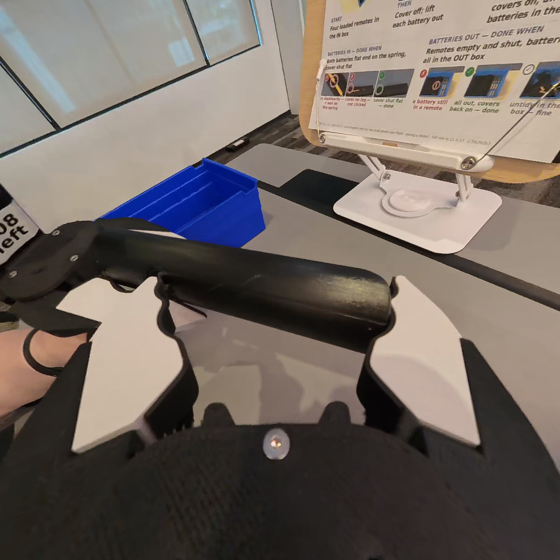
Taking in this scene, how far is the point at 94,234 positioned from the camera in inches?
7.02

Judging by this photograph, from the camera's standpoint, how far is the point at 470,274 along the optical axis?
306mm

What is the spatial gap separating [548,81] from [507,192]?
5.354ft

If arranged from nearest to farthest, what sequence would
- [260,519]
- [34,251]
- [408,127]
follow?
[260,519] < [34,251] < [408,127]

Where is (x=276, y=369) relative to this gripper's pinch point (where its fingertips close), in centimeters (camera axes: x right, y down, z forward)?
(-0.3, 11.7, 14.3)

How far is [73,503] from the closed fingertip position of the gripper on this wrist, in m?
0.12

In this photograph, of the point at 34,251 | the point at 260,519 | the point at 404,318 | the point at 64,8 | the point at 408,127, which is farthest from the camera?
the point at 64,8

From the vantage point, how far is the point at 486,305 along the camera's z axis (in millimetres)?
276

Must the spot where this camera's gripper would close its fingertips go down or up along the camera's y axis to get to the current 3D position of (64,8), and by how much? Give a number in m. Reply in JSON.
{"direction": "up", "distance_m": 2.015}

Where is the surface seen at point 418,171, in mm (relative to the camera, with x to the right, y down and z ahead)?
(987, -775, 1676)

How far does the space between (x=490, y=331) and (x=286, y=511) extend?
12.45 inches

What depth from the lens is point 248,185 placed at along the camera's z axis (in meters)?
0.42

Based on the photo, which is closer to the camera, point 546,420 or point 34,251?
point 34,251

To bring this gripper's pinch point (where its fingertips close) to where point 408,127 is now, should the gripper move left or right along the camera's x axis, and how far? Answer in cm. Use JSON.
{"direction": "right", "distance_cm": 14.6}

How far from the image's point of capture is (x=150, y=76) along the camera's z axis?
2209 mm

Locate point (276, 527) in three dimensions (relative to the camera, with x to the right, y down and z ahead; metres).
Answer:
(-0.001, 0.042, 0.040)

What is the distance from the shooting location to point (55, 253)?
17.0 centimetres

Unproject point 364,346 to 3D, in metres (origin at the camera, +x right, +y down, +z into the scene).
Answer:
(0.036, 0.028, 0.099)

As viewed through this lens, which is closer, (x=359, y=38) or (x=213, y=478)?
(x=213, y=478)

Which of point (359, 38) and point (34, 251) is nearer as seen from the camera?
point (34, 251)

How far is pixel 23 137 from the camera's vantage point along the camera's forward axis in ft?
6.18

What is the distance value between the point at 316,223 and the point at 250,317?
1.194 feet

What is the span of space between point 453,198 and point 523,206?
0.297ft

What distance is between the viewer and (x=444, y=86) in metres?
0.23

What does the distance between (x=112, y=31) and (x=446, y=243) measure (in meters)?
3.04

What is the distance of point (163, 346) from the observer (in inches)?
3.07

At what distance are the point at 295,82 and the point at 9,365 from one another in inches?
143.98
